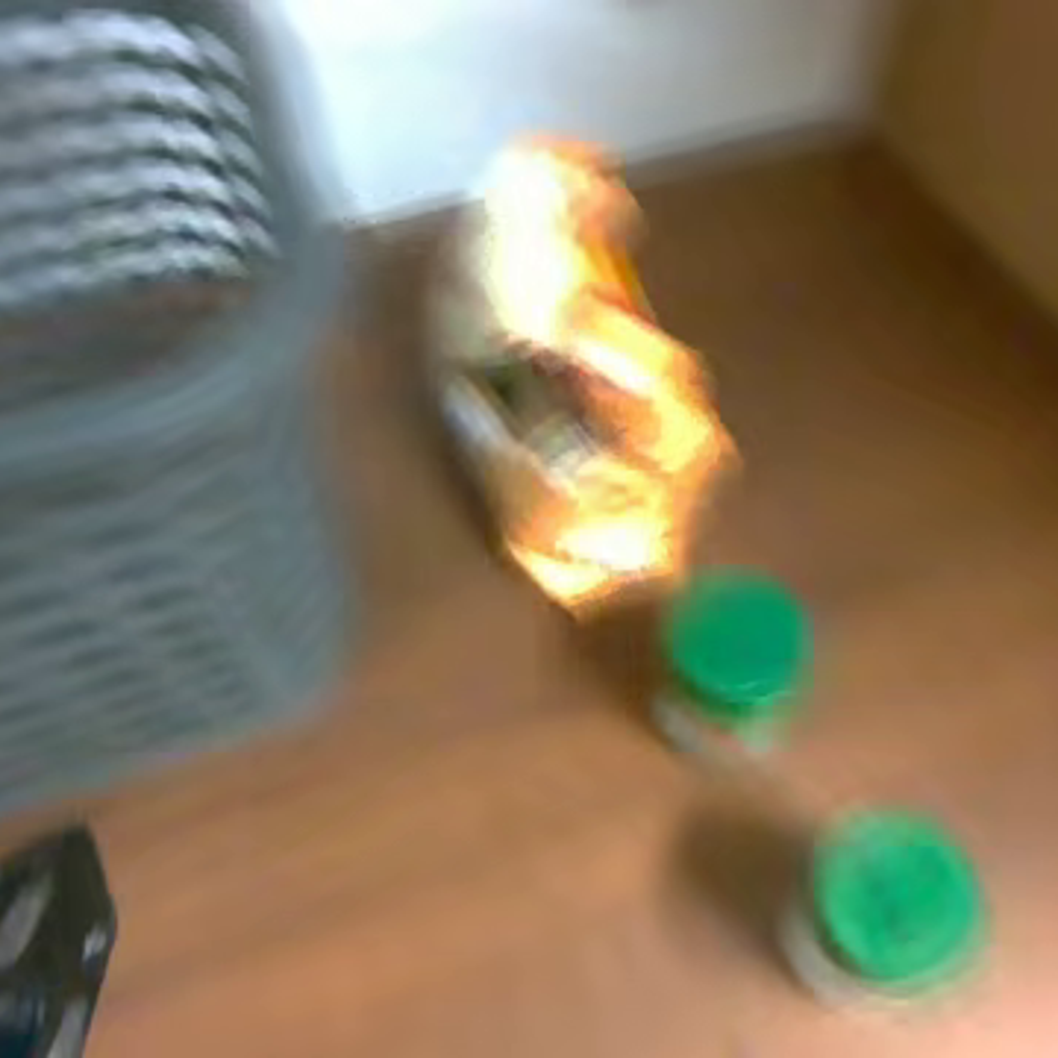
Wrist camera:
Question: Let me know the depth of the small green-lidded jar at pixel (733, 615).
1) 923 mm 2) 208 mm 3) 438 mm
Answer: 3

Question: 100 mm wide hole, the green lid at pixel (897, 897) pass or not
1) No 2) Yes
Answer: 2

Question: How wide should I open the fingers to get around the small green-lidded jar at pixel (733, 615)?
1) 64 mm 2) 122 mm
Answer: 1

